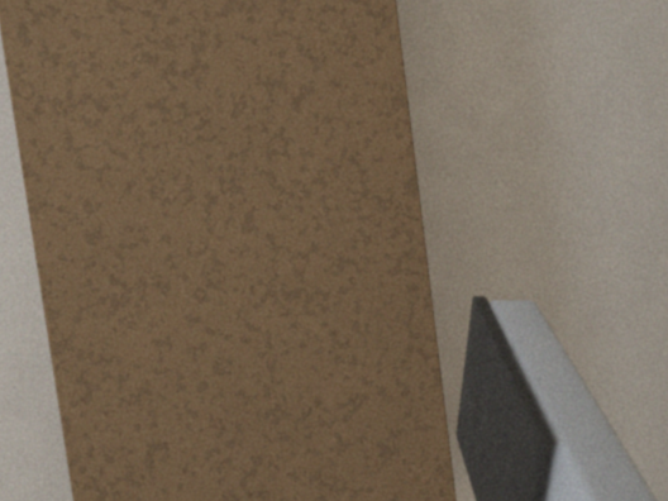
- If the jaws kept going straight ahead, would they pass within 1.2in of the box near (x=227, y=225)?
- no
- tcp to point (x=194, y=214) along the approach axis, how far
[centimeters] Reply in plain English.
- Looking down the gripper's axis, the fingertips are behind point (x=194, y=214) by 17.2cm.
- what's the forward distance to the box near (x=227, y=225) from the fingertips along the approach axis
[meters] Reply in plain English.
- Depth-wise, along the approach, the box near (x=227, y=225) lies in front of the fingers by 0.172m.
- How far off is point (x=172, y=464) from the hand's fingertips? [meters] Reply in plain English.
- Measured from the fingertips, point (x=172, y=464) is 0.197m away.
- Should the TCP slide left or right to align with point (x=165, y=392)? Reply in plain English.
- Relative to my fingers, point (x=165, y=392) is on my left.
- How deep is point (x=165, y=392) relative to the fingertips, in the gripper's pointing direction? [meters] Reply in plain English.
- Ignoring sideways offset, point (x=165, y=392) is ahead of the fingertips along the gripper's axis by 0.148m.
